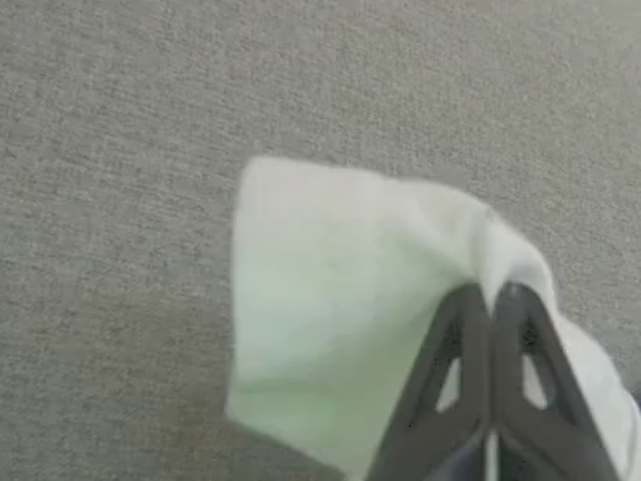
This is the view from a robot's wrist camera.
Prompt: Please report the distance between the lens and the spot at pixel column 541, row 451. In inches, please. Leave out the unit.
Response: 3

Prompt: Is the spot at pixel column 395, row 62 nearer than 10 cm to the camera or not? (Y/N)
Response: N

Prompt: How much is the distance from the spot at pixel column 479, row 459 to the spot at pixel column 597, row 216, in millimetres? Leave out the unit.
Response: 200

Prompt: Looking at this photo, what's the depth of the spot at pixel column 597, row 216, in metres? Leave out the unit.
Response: 0.26

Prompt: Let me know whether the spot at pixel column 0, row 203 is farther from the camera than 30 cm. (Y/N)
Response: N

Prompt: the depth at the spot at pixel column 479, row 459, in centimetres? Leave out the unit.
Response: 8

